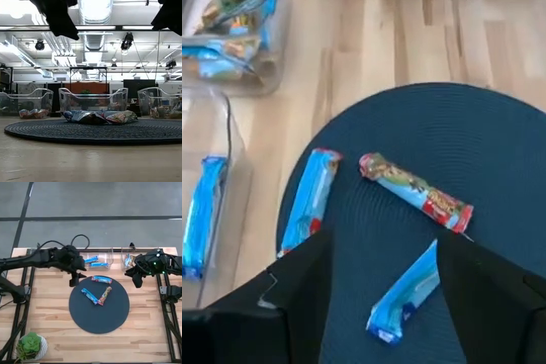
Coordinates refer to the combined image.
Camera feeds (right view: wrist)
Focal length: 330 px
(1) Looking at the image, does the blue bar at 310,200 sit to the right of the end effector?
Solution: No
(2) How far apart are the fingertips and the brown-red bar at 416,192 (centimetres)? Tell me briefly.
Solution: It measures 23.7 centimeters.
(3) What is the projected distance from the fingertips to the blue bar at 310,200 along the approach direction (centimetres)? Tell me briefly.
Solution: Around 21.4 centimeters to go.
